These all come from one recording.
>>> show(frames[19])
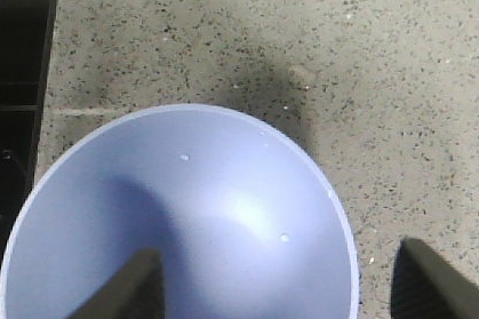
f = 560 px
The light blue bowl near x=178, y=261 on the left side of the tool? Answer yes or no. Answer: yes
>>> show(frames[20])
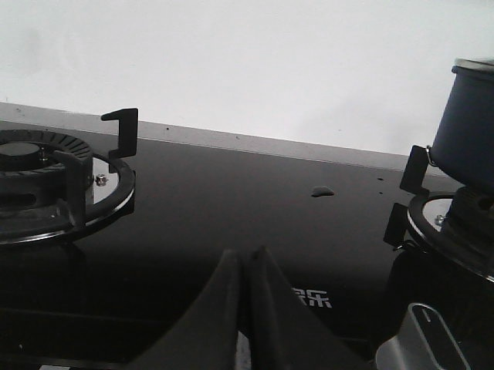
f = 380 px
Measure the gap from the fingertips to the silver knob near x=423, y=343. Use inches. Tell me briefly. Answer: 3.9 in, roughly.
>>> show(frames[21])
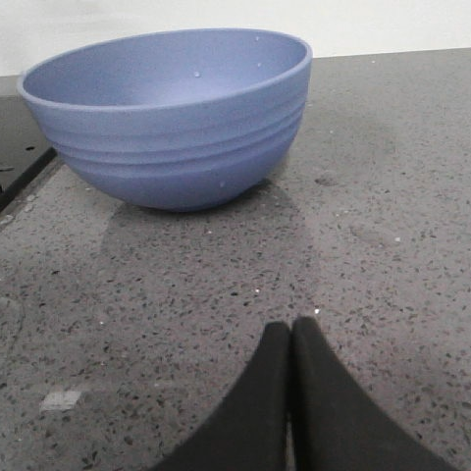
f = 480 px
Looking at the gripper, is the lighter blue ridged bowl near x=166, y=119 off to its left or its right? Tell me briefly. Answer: left
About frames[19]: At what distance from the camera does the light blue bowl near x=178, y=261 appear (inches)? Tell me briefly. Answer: Its depth is about 11.6 in.
